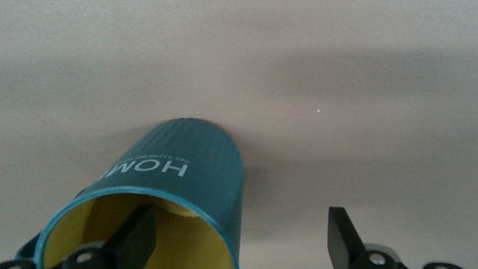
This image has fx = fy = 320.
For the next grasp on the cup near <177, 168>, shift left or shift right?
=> From what I can see, left.
